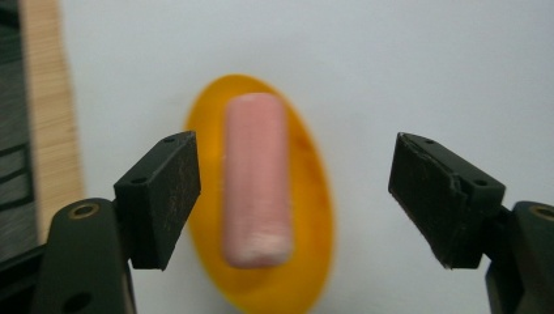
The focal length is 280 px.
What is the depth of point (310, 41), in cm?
24.1
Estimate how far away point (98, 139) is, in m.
0.197
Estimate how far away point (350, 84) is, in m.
0.228
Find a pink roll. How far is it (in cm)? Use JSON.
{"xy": [256, 192], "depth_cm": 13.1}
